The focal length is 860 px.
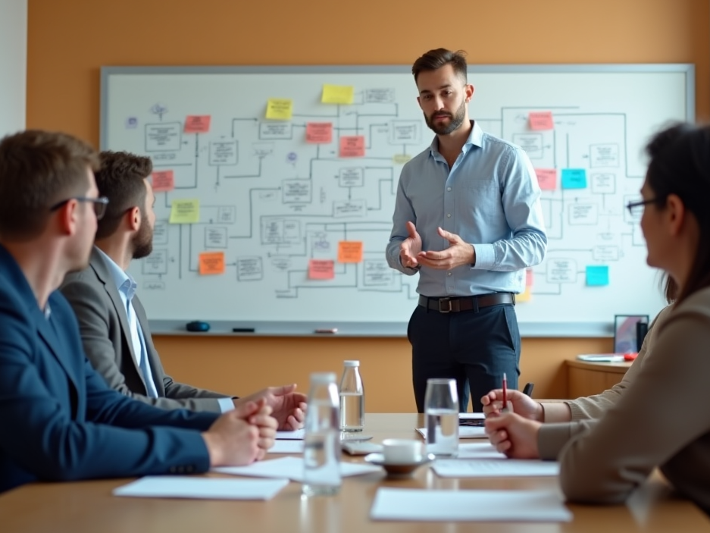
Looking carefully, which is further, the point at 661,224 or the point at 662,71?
the point at 662,71

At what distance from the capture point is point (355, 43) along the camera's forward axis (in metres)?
4.42

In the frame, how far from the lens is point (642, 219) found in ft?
4.80

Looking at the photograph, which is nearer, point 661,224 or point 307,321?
point 661,224

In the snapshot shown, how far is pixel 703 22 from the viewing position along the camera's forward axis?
436 centimetres

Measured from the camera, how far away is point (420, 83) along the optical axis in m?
3.22

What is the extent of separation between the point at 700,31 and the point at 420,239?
218 cm

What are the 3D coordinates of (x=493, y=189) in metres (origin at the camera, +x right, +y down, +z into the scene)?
(0.50, -0.28, 3.14)

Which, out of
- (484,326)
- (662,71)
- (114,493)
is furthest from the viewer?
(662,71)

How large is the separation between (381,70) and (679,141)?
123 inches

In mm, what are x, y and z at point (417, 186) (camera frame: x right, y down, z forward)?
(240, -307, 3294)

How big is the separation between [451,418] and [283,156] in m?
2.91

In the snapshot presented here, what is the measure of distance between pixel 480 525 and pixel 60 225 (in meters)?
0.93

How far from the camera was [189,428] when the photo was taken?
5.84ft

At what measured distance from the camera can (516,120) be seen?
436cm

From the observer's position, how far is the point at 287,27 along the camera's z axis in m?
4.45

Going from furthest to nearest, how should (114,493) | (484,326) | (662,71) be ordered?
1. (662,71)
2. (484,326)
3. (114,493)

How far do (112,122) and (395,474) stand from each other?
11.3 feet

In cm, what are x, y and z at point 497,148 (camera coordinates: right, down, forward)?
(53, -44, 320)

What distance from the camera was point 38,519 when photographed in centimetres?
119

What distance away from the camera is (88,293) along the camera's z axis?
6.65ft

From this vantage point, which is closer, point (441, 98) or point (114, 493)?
point (114, 493)

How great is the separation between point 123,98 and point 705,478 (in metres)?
3.78
